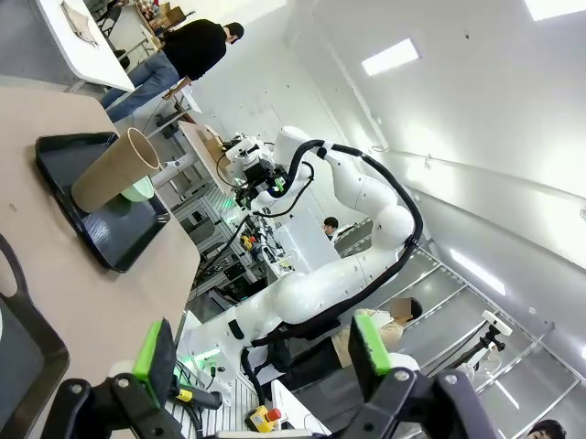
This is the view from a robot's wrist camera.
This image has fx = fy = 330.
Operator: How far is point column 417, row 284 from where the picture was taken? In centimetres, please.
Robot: Approximately 450.1 centimetres.
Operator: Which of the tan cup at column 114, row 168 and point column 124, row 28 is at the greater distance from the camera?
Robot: That would be point column 124, row 28.
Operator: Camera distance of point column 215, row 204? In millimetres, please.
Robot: Roughly 2514 millimetres.
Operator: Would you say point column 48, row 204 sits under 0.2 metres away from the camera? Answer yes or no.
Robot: no
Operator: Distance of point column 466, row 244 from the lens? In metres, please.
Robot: Close to 3.710 metres.
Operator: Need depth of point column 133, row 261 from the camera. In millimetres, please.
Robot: 561 millimetres or so.
